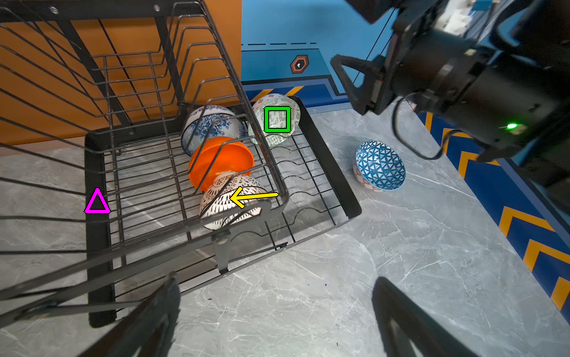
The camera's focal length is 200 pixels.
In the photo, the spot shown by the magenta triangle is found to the left of the gripper.
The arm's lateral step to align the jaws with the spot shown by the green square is 0.006 metres right.
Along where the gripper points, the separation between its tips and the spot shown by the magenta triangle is 0.205 metres.
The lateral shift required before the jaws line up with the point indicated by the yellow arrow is 0.060 metres left.
